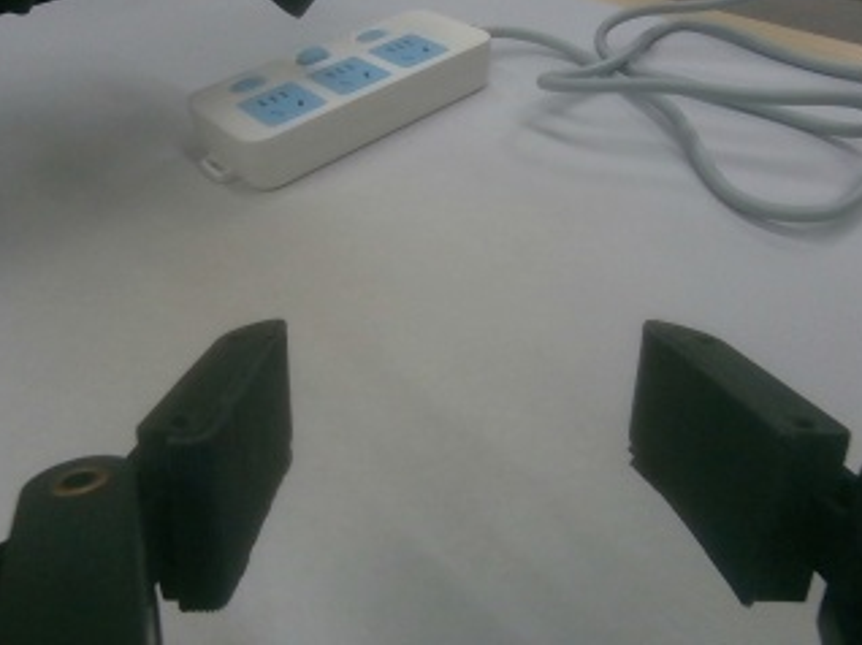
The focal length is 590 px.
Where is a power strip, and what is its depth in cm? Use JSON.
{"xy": [294, 112], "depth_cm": 27.4}
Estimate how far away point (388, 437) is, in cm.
19.4
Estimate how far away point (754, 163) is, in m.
0.282
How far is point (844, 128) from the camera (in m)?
0.288
